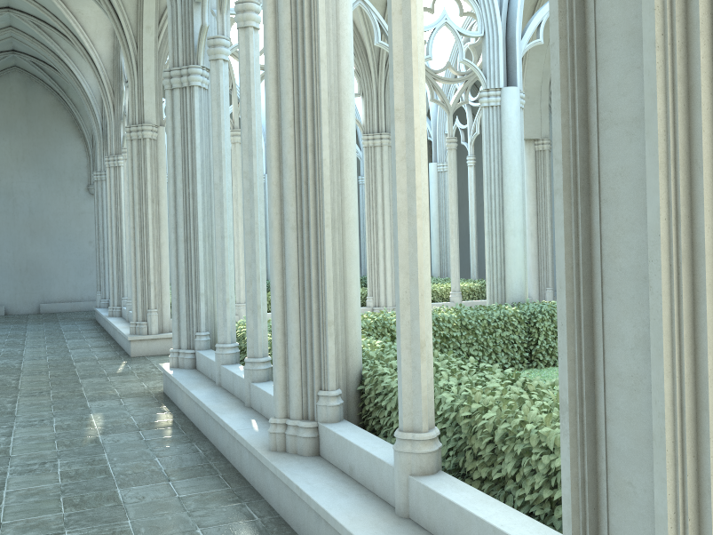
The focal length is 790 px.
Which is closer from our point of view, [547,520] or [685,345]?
[685,345]

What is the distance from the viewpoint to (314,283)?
548 cm

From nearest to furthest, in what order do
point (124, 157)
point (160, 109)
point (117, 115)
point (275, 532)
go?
point (275, 532) < point (160, 109) < point (124, 157) < point (117, 115)

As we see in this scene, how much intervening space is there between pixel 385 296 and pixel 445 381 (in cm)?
1089

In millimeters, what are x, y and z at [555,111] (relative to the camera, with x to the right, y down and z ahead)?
(619, -485, 2423)

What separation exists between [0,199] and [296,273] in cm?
2224

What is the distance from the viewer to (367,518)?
4.16m

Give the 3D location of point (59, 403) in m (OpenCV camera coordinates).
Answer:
(-3.59, 1.64, 9.67)

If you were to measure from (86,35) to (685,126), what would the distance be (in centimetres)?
1754

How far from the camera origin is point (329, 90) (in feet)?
17.9

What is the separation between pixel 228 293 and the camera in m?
8.42

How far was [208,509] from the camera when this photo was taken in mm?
5517

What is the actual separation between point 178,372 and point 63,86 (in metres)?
18.0

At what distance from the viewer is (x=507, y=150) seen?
11.4m

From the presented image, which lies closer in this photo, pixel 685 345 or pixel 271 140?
pixel 685 345

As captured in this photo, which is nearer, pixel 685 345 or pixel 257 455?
pixel 685 345

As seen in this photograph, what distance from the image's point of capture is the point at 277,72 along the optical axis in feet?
18.3

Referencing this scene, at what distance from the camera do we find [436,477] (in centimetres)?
407

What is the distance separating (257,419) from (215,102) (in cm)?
354

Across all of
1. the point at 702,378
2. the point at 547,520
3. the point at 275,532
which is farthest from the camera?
the point at 275,532

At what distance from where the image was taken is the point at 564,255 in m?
2.41

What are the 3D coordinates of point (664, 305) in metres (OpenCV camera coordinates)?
(0.80, 0.10, 2.03)

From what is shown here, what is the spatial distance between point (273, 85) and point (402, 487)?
9.65 feet
